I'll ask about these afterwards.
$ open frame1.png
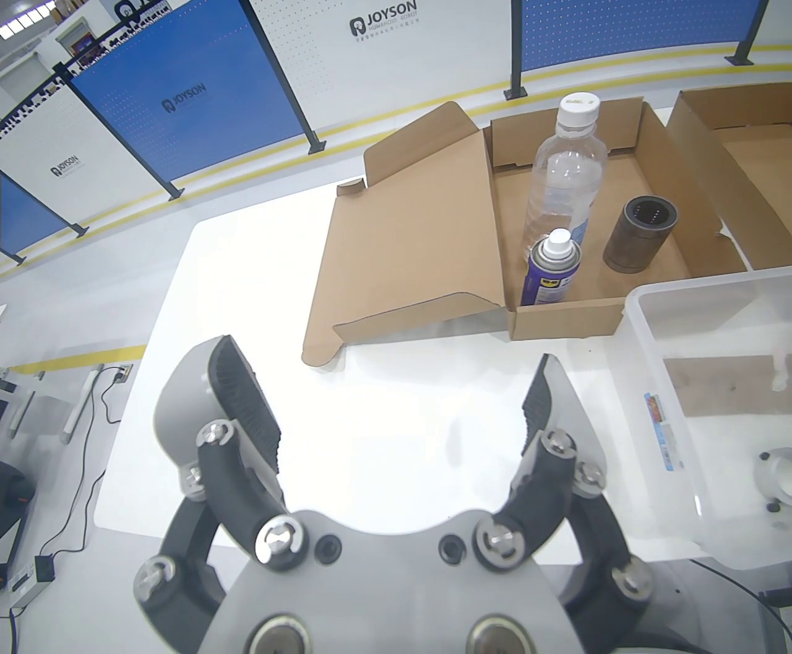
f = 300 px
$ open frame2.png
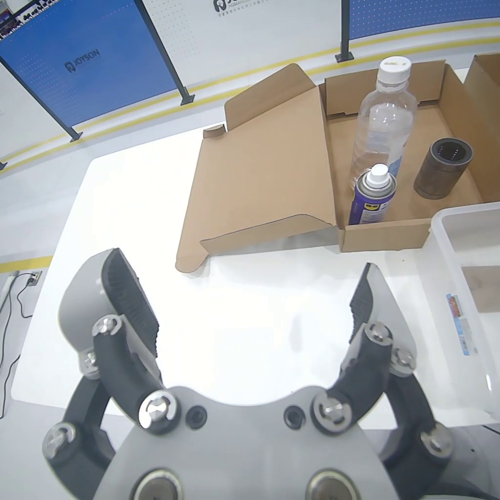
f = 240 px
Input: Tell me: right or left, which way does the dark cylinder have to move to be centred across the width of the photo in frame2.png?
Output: Left.
